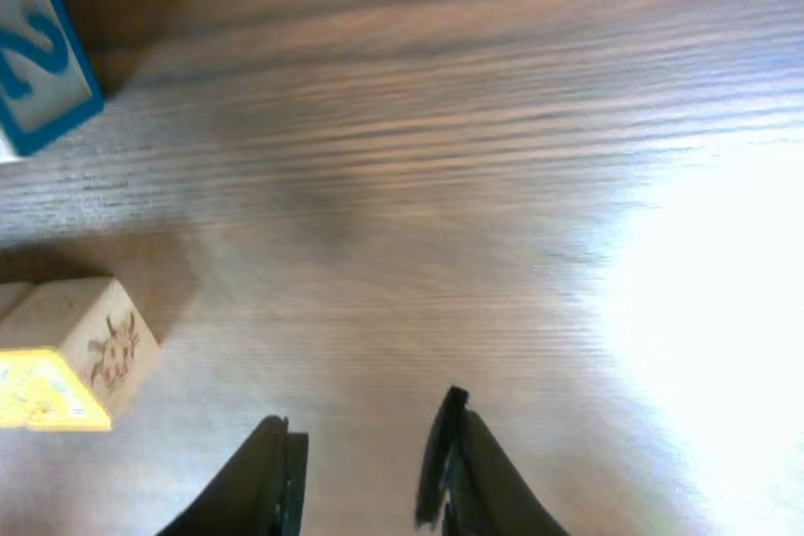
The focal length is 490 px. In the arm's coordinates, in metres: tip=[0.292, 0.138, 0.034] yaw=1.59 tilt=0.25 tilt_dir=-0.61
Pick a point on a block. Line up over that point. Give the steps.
Block: pixel (60, 365)
Where the gripper would land: (364, 293)
Offset right in the image ≈ -0.074 m
Offset up in the image ≈ -0.009 m
Image right, in the arm's axes = (cos(yaw), sin(yaw)) = (cos(1.59), sin(1.59)) = (-0.019, 1.000)
Image up, in the arm's axes = (-sin(yaw), cos(yaw)) = (-1.000, -0.019)
Move = offset right · image right + offset up · image up = -0.074 · (-0.019, 1.000) + (-0.009) · (-1.000, -0.019) = (0.010, -0.074) m
New position = tip + move = (0.292, 0.138) + (0.010, -0.074) = (0.302, 0.064) m
Distance to move = √(0.010² + (-0.074)²) = 0.075 m
Lined up already (within 0.02 m)? 0.075 ≥ 0.02, so no
